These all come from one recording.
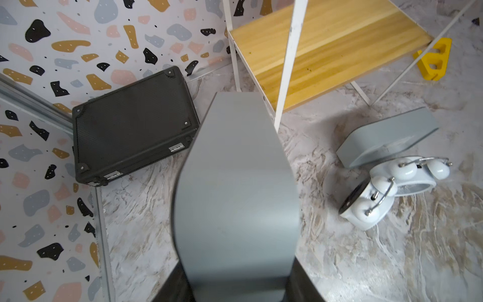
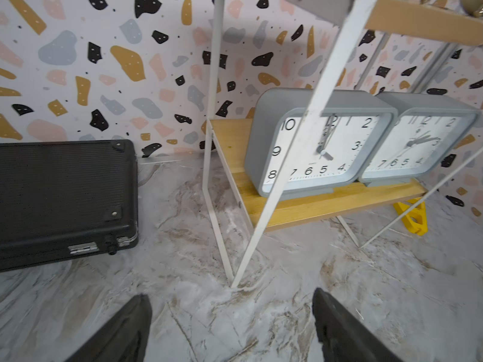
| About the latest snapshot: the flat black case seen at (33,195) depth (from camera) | 0.28 m. |
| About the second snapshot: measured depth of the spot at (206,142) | 0.35 m. |
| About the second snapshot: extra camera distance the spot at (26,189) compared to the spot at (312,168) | 0.07 m. |
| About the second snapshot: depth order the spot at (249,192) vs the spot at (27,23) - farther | The spot at (27,23). |
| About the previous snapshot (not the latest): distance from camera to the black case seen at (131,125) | 0.40 m. |
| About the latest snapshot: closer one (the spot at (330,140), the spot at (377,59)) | The spot at (330,140). |
